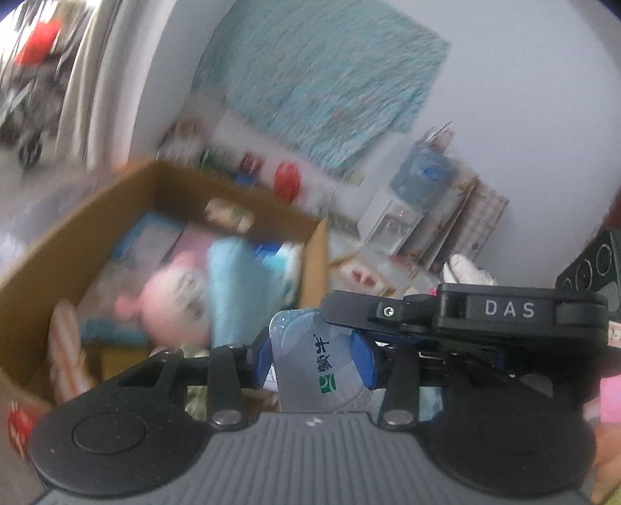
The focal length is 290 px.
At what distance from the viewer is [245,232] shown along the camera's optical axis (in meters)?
0.438

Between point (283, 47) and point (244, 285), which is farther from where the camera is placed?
point (283, 47)

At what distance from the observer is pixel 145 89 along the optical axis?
3.212ft

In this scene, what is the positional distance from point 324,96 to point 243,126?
0.528 meters

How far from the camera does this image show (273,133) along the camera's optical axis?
1.649 metres

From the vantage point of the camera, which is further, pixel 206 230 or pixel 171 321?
pixel 206 230

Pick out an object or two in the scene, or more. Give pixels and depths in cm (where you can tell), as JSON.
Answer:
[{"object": "light blue folded cloth", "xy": [241, 288], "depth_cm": 29.9}, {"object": "clear plastic pouch", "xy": [314, 361]}, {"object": "turquoise textile", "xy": [322, 78], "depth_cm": 145.7}, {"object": "open cardboard box", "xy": [233, 194], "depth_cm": 40.5}, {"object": "water dispenser", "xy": [411, 194]}, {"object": "pink plush toy", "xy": [170, 299], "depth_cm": 25.0}]

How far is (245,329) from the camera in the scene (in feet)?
0.935

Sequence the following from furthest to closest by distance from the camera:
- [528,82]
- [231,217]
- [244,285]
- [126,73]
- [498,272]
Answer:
[498,272], [528,82], [126,73], [231,217], [244,285]

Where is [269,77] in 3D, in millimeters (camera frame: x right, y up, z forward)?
(-259, 1114, 1437)

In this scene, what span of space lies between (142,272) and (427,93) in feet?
6.012

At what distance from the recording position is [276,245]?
0.448m

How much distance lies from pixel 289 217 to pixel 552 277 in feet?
9.689

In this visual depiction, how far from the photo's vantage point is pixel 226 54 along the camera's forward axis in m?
1.331

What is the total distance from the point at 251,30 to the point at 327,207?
1.260 metres

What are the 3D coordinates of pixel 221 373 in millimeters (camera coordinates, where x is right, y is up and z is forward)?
(-28, -33, 82)

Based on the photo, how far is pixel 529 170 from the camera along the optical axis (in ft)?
5.354

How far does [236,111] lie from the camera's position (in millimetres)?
1547
